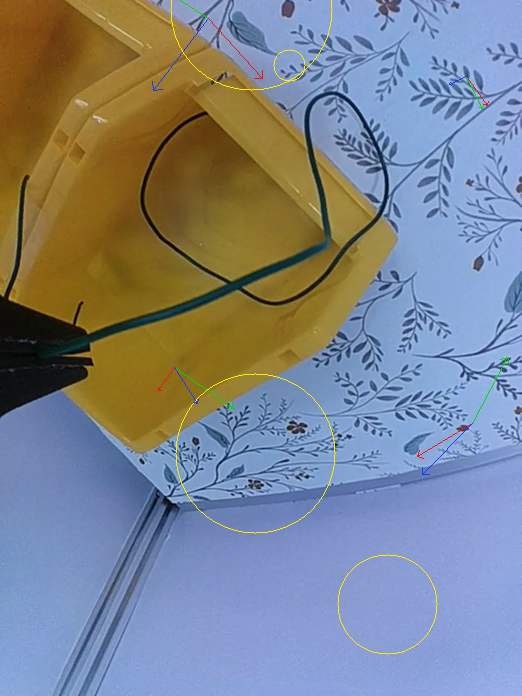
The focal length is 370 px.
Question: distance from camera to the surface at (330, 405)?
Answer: 0.253 metres

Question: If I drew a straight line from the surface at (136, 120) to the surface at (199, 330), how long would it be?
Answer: 0.141 metres

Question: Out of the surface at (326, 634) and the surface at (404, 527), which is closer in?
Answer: the surface at (326, 634)

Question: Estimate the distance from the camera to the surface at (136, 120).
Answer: 0.116 metres

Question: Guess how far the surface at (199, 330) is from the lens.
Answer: 0.236 metres

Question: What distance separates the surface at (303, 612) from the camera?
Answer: 0.247 metres

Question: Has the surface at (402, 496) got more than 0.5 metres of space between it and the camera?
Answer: no

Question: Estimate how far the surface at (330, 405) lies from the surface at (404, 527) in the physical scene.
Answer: 0.132 metres

